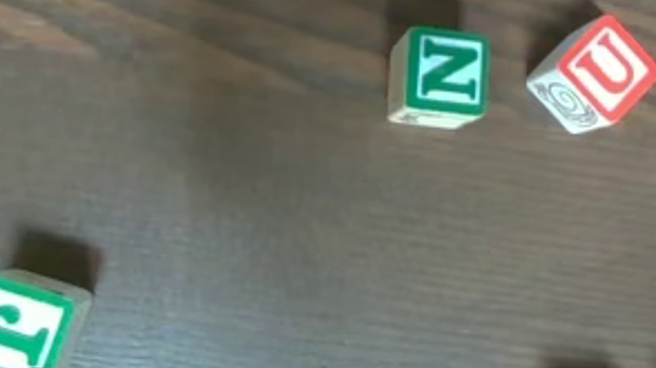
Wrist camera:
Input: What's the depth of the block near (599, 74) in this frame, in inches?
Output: 10.2 inches
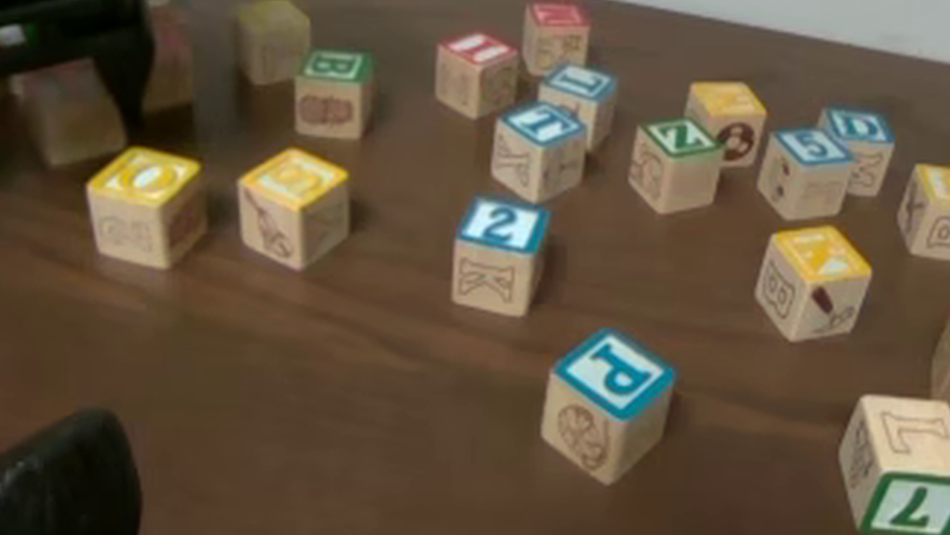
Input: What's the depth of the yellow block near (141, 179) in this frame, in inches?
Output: 13.6 inches
